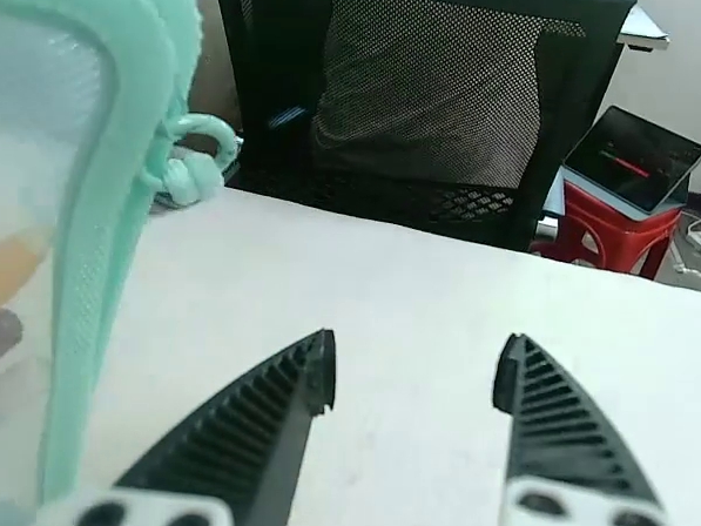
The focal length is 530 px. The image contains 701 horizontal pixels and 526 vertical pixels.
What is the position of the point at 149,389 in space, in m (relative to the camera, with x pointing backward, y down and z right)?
(-0.355, 0.083, -0.133)

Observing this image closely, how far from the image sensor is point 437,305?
0.430 metres

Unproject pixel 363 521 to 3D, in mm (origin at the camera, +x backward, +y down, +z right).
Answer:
(-296, 142, 7)

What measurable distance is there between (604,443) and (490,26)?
555 millimetres

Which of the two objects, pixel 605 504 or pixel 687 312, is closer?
pixel 605 504

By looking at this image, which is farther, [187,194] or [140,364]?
[187,194]

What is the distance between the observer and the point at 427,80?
0.617 m

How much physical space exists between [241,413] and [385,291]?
1.121ft

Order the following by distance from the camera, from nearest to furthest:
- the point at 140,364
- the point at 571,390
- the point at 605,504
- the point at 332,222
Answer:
the point at 605,504 → the point at 571,390 → the point at 140,364 → the point at 332,222

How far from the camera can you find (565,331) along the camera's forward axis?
0.417 meters

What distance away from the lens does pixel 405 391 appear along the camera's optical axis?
36.5cm

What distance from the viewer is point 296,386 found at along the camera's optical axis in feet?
0.371

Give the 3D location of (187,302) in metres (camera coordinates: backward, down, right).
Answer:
(-0.419, 0.031, -0.128)

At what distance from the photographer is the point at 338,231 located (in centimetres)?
49.8

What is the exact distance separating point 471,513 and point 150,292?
0.283m

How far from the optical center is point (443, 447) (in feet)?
1.097

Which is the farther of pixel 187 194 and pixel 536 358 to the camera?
pixel 187 194

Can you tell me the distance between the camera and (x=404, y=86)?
0.628m

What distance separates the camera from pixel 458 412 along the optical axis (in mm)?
355

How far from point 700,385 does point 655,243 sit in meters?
0.874

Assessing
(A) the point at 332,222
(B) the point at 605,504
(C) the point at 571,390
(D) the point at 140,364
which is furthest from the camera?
(A) the point at 332,222

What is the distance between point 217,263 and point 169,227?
7.2 centimetres

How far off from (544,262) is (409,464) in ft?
0.795
